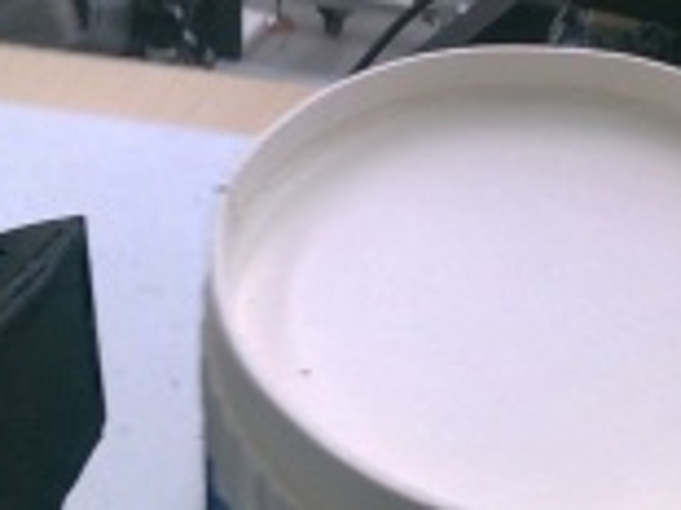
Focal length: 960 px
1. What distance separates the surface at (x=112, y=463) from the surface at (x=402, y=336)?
254 mm
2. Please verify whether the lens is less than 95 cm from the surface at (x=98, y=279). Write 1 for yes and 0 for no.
1
